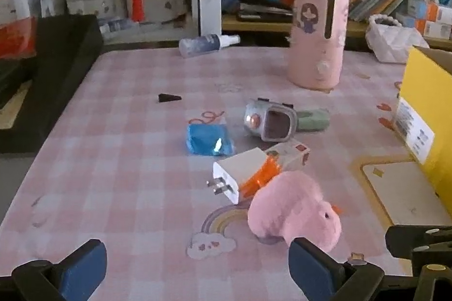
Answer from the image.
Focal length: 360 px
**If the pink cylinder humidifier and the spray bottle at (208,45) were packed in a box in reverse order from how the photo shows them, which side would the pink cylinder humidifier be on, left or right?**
left

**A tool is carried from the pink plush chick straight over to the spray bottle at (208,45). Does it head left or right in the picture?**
left

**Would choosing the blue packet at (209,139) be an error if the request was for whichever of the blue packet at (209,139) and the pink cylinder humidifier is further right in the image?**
yes

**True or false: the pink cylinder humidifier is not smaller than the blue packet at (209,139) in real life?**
true

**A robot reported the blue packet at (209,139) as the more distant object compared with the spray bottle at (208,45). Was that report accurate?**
no

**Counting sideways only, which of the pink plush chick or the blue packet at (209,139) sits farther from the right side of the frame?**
the blue packet

